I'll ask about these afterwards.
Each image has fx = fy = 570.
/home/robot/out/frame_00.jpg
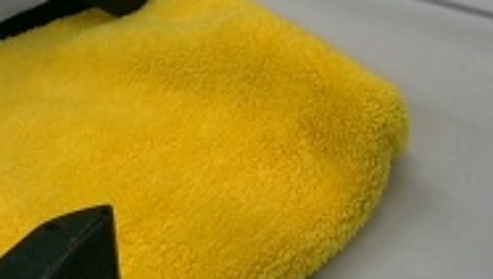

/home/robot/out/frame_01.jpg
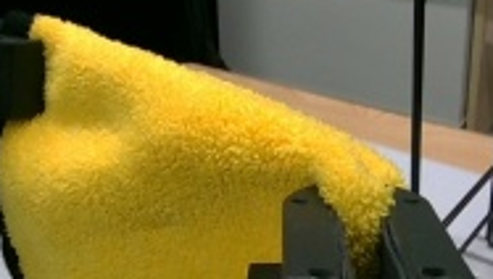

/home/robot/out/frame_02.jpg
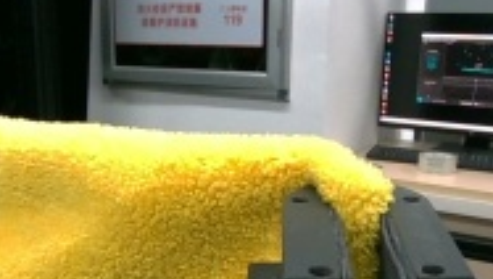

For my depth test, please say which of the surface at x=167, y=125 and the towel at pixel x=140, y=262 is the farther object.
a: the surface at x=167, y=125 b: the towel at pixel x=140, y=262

a: the surface at x=167, y=125

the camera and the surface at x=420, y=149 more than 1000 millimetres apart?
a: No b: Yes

b: Yes

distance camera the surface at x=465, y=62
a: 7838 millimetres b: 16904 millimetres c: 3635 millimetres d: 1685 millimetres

d: 1685 millimetres

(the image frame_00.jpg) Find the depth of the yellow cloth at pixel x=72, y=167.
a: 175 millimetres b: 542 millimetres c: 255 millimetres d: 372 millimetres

a: 175 millimetres

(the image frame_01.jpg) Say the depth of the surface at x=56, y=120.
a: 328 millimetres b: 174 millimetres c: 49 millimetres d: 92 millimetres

b: 174 millimetres

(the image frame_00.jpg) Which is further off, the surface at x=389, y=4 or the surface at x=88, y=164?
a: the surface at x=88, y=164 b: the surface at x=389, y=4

b: the surface at x=389, y=4

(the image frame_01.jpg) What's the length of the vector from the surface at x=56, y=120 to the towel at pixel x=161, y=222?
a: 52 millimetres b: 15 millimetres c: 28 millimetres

a: 52 millimetres

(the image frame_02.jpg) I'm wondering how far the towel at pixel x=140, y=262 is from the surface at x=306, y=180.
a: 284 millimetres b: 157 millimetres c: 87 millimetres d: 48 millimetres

d: 48 millimetres

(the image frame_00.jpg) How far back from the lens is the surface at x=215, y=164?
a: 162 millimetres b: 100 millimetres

a: 162 millimetres

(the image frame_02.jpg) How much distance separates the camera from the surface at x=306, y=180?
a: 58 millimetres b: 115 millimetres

b: 115 millimetres

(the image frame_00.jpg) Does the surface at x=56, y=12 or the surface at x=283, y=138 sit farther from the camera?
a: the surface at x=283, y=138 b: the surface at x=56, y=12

b: the surface at x=56, y=12

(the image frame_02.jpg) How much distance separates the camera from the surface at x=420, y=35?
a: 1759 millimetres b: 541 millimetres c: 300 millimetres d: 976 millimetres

a: 1759 millimetres

